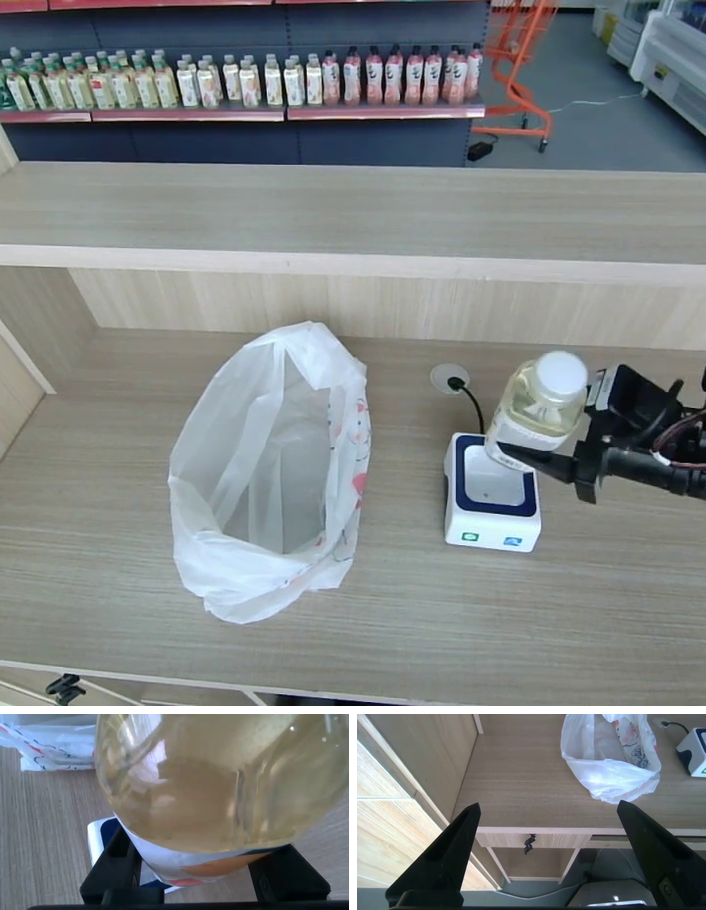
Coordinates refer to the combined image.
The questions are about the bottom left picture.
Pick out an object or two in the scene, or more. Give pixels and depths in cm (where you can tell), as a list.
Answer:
- scanner [101,831]: 17.8 cm
- bottle [218,785]

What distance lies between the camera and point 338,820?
0.269 metres

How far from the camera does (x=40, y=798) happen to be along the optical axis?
22.9 cm

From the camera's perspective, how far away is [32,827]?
0.689 feet

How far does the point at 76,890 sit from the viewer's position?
0.641ft

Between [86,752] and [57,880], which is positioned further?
[86,752]

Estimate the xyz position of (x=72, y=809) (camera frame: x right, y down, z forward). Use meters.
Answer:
(-0.136, -0.002, 0.236)

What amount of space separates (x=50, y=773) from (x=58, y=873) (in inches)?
5.54

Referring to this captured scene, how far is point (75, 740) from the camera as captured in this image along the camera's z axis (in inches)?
8.76

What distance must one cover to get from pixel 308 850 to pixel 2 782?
476 mm

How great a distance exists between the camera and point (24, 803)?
0.721 feet

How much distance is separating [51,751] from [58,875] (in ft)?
0.499

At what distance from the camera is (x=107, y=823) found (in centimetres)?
18.4

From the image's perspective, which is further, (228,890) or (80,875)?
(228,890)

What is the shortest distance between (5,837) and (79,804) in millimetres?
83

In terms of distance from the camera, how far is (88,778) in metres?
0.266

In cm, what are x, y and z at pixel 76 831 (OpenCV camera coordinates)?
(-12.5, 2.6, 22.4)

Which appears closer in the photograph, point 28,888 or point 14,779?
point 28,888
